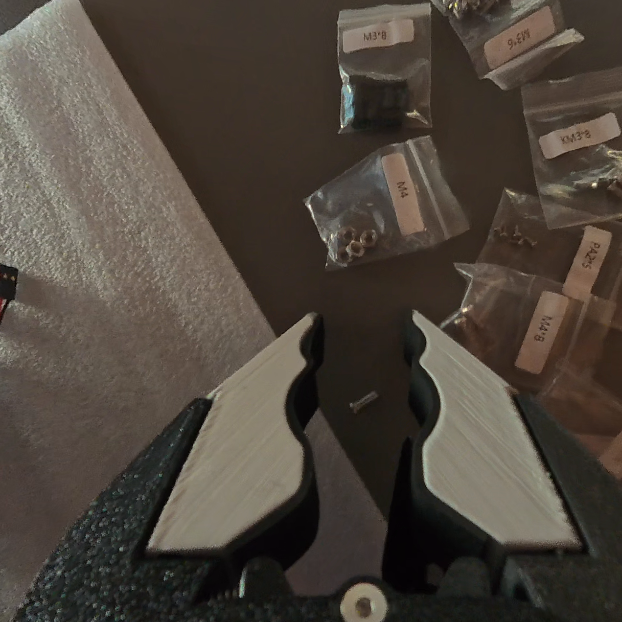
Estimate how far from the lens the foam sheet at [52, 191] is. Answer in millimeters.
=> 205 mm
Give me the range from the camera to the single loose screw at [363, 400]. Answer in millimeters.
=> 147 mm
For my depth test, please say which of the spot at pixel [459, 383] and the spot at pixel [372, 87] is the farther object.
=> The spot at pixel [372, 87]
Determine the distance from the spot at pixel [459, 383] to the single loose screw at [363, 400]. Answer in millimeters.
=> 60 mm
